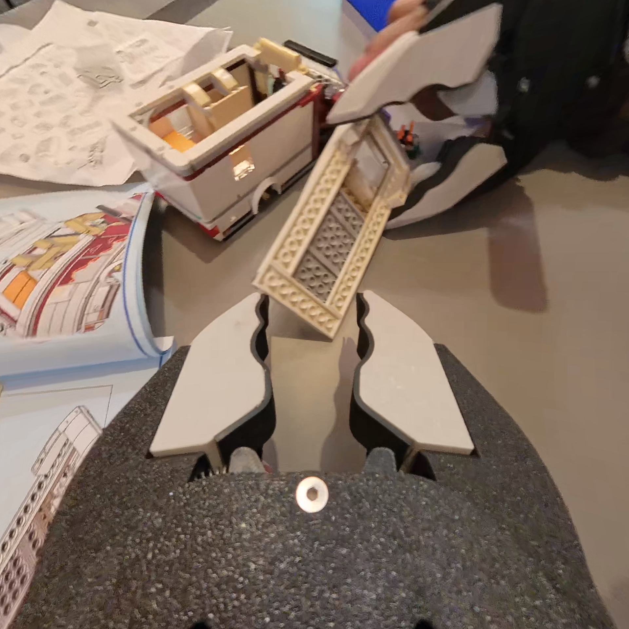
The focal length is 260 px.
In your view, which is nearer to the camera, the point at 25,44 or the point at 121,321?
the point at 121,321

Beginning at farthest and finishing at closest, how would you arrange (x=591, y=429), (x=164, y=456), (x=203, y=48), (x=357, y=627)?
(x=203, y=48) → (x=591, y=429) → (x=164, y=456) → (x=357, y=627)

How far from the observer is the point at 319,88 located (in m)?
0.187

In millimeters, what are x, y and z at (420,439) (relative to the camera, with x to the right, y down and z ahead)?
(25, 30, 63)

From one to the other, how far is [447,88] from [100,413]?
26.6 cm

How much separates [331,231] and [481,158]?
0.365 feet

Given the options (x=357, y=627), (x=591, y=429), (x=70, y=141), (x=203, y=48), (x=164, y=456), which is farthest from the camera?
(x=203, y=48)

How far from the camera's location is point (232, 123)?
0.155 metres

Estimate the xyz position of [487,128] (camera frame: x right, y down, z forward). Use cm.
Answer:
(12.0, -13.0, 18.3)

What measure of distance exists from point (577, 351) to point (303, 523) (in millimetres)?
227

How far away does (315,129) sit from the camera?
0.698 feet

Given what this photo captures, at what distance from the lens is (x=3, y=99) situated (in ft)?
0.783

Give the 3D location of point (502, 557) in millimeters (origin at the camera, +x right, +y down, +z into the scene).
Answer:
(30, 39, 42)

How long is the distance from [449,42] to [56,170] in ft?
0.923

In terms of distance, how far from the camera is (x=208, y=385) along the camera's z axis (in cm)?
7.7

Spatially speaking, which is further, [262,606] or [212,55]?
[212,55]

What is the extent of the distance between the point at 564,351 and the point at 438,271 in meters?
0.098

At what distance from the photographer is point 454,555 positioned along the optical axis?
0.042m

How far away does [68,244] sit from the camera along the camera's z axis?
0.150 m

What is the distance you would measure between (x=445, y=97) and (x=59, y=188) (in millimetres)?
303

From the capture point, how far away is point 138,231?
0.162 metres

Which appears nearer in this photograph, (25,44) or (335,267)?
(335,267)

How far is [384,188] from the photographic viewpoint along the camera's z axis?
0.199 meters
